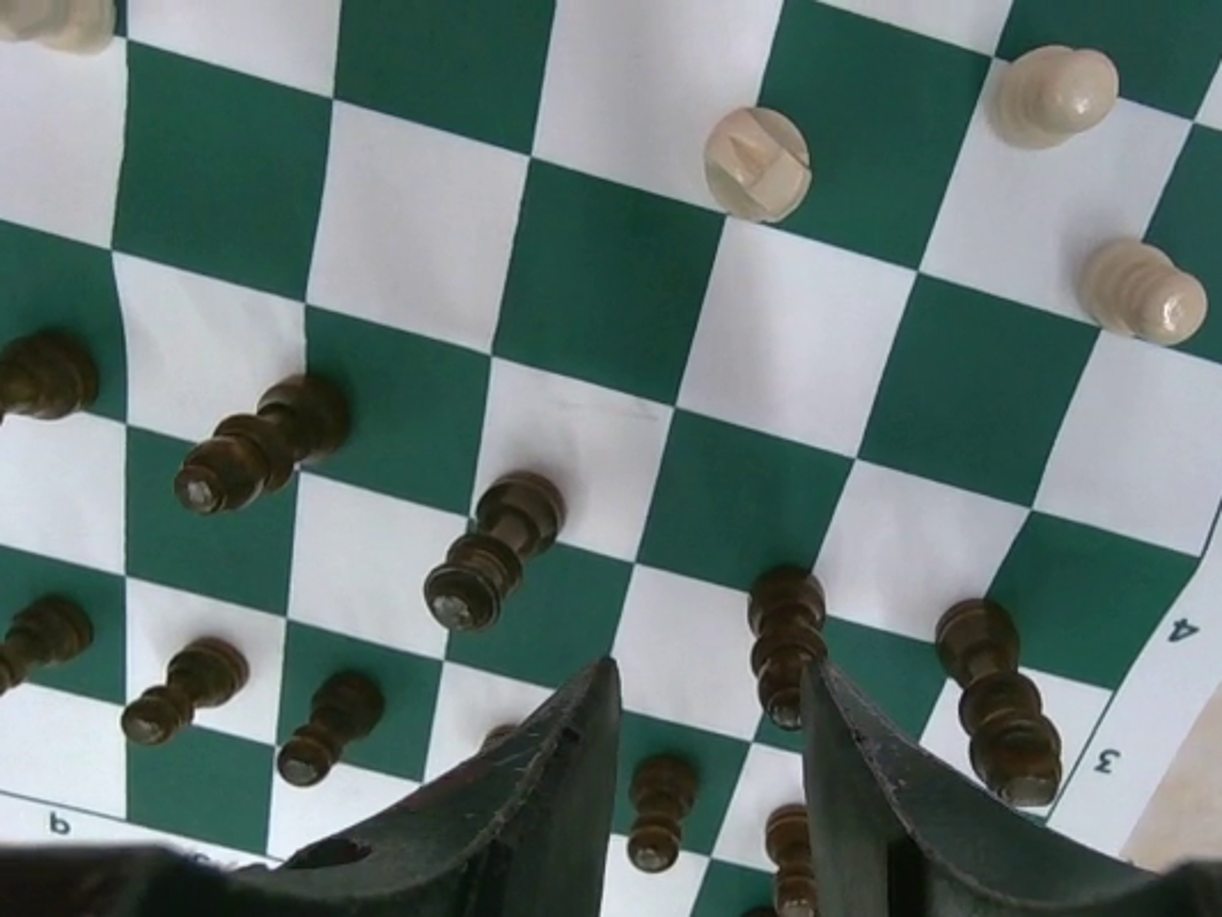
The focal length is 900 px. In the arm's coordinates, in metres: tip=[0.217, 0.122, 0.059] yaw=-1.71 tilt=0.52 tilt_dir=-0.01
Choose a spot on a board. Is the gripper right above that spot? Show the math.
Board: at (445, 212)
Going straight down, the gripper lands at: (730, 572)
Error right in the image: about -0.053 m
Error up in the image: about 0.072 m
Image right, in the arm's axes = (cos(yaw), sin(yaw)) = (cos(-1.71), sin(-1.71)) = (-0.139, -0.990)
Image up, in the arm's axes = (-sin(yaw), cos(yaw)) = (0.990, -0.139)
Move = error right * image right + error up * image up = -0.053 * (-0.139, -0.990) + 0.072 * (0.990, -0.139) = (0.079, 0.042) m
Target = tip + move = (0.217, 0.122) + (0.079, 0.042) = (0.296, 0.164) m
Length of the move = sqrt(0.079^2 + 0.042^2) = 0.089 m
Lined up (within 0.02 m)? 0.089 >= 0.02, so no
